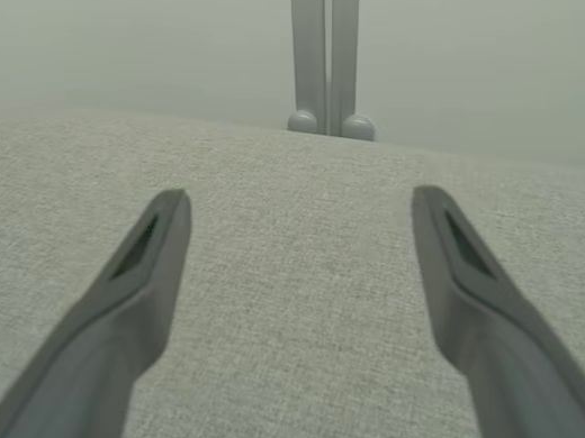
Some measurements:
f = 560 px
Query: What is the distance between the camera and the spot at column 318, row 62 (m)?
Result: Maybe 0.653 m.
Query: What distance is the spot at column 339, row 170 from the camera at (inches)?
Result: Estimated at 13.1 in.
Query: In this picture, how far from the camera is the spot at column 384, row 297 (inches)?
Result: It's 9.4 in away.
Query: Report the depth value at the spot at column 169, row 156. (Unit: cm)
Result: 34.8 cm, roughly.
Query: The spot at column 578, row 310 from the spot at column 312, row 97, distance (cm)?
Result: Straight line: 49.5 cm.
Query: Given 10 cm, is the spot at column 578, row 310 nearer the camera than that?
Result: No.
